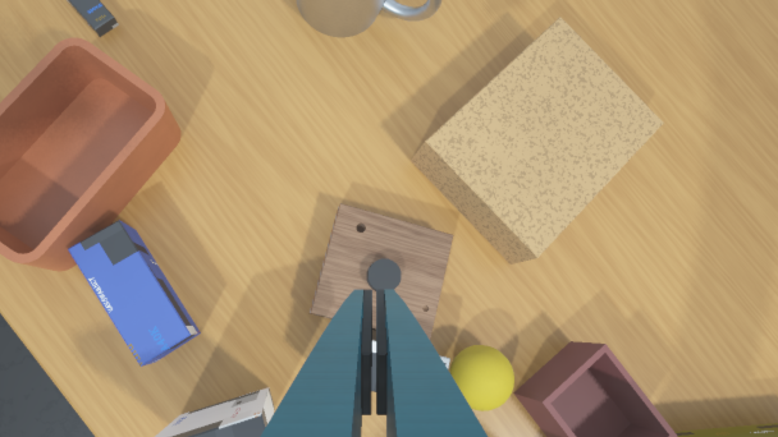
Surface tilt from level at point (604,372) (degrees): 90
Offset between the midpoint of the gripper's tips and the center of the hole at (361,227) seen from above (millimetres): 66
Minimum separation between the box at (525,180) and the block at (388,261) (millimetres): 24
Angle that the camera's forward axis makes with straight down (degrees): 15
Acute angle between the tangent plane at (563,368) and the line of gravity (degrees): 0
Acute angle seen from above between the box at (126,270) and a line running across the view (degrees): 56
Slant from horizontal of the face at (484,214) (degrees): 90
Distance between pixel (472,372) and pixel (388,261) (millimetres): 89
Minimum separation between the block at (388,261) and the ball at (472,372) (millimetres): 21
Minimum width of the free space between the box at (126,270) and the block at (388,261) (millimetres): 72
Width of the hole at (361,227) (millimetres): 7
